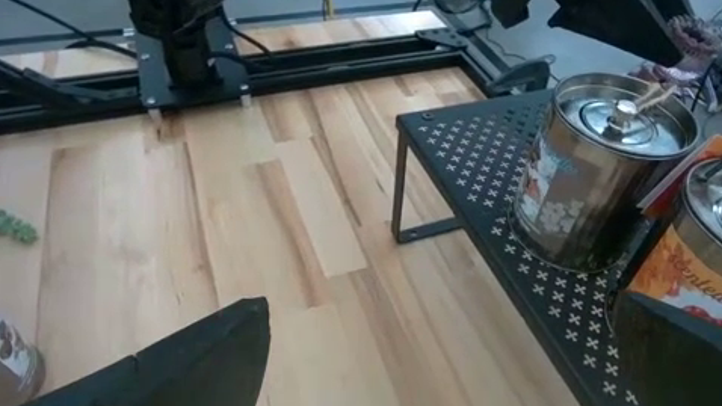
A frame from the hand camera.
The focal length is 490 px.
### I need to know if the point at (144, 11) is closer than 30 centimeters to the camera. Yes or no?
No

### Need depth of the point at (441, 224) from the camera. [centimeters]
About 49.4 centimeters

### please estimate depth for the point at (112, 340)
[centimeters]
About 39.9 centimeters

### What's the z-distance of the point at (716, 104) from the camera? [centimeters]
About 218.3 centimeters

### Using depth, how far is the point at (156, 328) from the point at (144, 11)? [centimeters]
About 35.2 centimeters

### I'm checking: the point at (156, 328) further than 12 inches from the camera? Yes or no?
Yes

